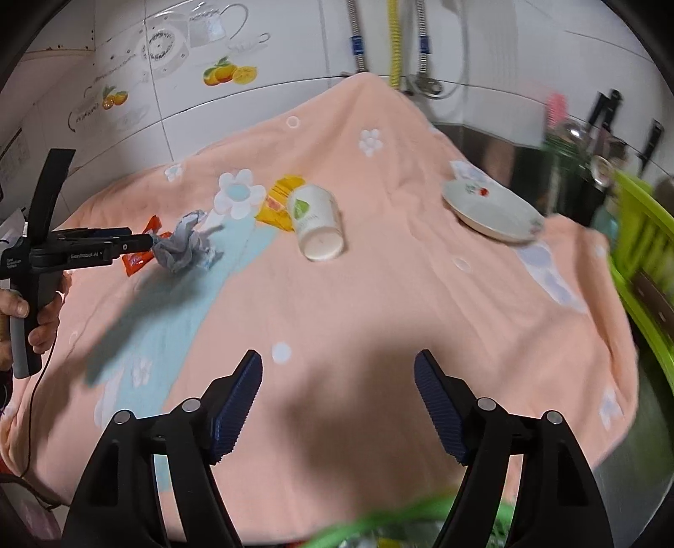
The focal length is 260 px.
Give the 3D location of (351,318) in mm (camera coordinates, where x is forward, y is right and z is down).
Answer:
(247, 15, 30)

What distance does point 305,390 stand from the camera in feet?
0.652

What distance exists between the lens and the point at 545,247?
0.975ft

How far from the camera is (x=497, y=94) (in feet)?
1.111

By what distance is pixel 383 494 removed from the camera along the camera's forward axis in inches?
5.29

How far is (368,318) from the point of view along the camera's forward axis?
244 mm

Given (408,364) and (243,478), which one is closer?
(243,478)

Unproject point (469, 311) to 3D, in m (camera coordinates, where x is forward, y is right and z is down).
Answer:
(0.234, 0.133, 0.024)

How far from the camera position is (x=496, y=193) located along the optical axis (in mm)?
391

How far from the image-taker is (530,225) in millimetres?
325

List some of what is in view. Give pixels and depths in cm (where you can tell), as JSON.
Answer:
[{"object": "tipped white paper cup", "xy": [316, 228], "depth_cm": 28.0}, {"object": "white saucer", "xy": [491, 211], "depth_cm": 36.5}, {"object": "orange snack wrapper", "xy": [141, 257], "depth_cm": 35.8}, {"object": "yellow wrapper", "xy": [280, 202]}, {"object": "green dish rack", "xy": [645, 236]}, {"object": "green trash basket", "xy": [379, 523]}]

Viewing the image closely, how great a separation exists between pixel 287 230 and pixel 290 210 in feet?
0.192

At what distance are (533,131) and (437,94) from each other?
22.0cm

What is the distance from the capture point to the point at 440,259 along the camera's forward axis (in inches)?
11.40

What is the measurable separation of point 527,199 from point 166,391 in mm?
645

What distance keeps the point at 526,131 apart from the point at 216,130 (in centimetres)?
60.9

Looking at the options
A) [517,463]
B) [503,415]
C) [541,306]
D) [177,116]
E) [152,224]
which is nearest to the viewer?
[503,415]
